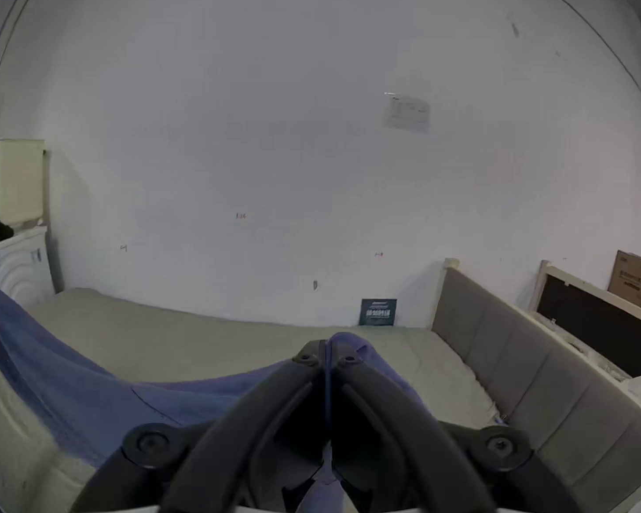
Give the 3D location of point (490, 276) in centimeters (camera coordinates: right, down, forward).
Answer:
(93.1, 13.2, 117.3)

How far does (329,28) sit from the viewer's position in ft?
2.602

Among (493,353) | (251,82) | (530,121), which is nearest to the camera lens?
(493,353)

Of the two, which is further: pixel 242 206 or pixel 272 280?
pixel 272 280

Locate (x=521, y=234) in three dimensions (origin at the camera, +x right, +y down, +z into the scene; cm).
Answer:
(113.9, -10.1, 111.9)

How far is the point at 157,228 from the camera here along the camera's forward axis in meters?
1.003

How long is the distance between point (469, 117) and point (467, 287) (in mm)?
802

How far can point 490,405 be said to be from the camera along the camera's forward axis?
22.54 inches

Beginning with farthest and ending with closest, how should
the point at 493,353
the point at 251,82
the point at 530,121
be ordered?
the point at 530,121
the point at 251,82
the point at 493,353

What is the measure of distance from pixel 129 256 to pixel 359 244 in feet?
3.729

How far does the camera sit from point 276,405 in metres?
0.067

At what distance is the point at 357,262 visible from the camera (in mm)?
1099

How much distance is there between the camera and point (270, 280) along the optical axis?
3.602 ft

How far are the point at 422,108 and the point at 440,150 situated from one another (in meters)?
0.210

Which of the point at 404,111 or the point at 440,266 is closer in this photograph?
the point at 404,111

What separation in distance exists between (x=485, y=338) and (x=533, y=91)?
141.8cm

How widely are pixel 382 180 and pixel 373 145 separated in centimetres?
15.4

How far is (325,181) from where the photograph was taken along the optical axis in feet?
3.267

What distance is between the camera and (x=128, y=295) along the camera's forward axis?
1.084m

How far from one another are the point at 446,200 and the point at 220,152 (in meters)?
1.031

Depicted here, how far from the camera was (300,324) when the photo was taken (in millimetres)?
1163

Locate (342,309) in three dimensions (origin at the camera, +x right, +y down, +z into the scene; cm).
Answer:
(9.9, 25.2, 115.8)

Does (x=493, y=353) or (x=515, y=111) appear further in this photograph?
(x=515, y=111)
